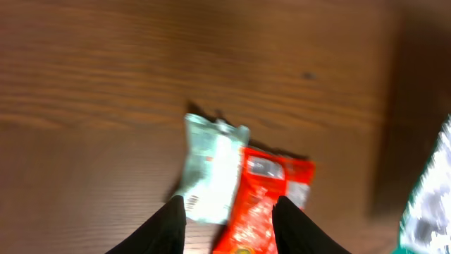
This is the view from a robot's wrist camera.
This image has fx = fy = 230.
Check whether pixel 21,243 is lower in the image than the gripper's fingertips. Yes.
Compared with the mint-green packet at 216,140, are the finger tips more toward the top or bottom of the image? Bottom.
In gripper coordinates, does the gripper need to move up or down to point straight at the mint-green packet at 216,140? Down.
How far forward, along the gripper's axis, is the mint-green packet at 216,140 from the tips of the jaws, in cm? 16.7cm.
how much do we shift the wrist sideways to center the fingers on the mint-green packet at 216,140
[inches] 0.5in to the left.
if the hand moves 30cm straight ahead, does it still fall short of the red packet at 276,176 No.
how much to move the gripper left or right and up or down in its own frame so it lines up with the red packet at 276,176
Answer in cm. 6.3cm to the right / 11.1cm down.
